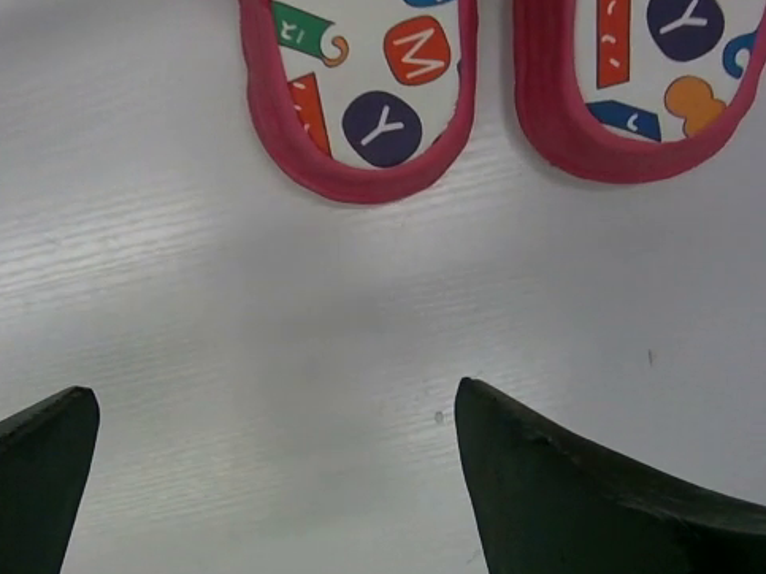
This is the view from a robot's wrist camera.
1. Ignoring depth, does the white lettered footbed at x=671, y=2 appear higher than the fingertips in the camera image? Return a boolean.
true
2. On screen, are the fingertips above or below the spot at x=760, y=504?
above
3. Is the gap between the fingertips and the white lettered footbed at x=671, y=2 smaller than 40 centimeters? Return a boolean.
true
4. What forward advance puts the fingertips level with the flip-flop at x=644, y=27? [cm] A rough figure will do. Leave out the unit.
12
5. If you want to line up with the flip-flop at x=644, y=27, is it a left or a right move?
right
